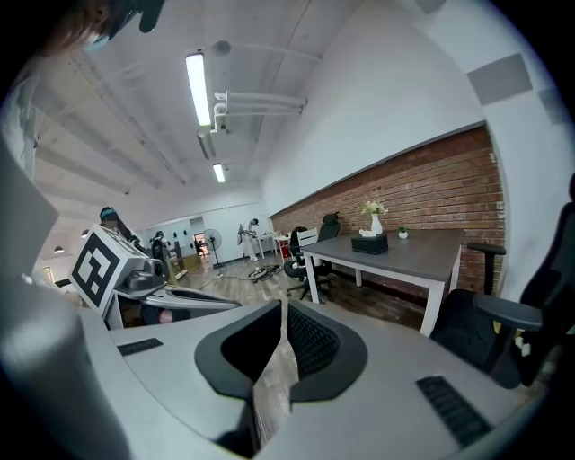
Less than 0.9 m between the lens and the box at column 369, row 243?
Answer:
Yep.
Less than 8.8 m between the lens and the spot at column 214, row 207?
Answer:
Yep.
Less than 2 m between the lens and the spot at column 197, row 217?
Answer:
Nope.
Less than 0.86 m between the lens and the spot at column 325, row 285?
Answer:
Nope.
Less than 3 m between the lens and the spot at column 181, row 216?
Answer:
Nope.
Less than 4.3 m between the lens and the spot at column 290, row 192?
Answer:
Yep.
